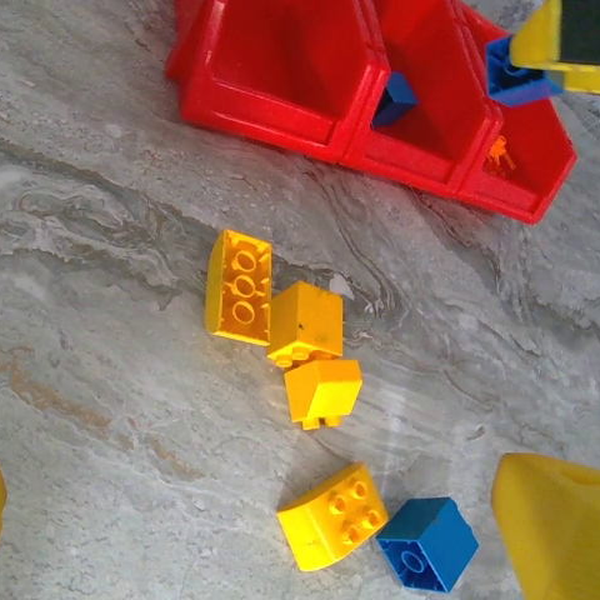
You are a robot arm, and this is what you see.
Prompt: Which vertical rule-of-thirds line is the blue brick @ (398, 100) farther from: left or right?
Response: left

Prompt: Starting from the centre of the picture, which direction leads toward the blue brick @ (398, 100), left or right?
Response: right

